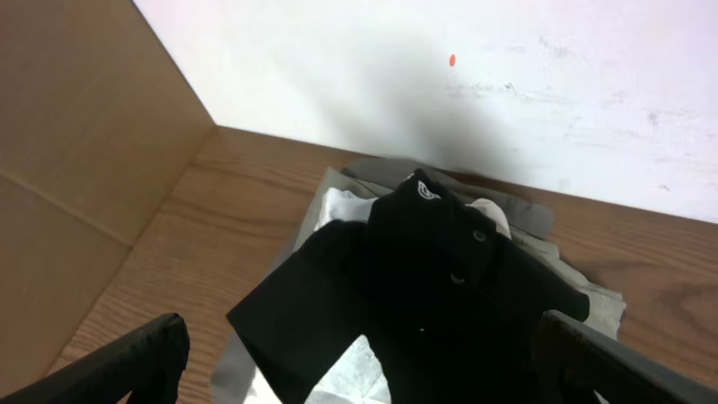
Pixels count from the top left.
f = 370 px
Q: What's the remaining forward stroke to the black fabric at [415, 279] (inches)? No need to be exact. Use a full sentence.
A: For the fingertips to be even with the black fabric at [415, 279], the arm must advance 5 inches.
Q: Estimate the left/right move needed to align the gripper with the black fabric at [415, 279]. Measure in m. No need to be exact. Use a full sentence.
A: Lining my fingers up with the black fabric at [415, 279] takes a sideways move of 0.04 meters right.
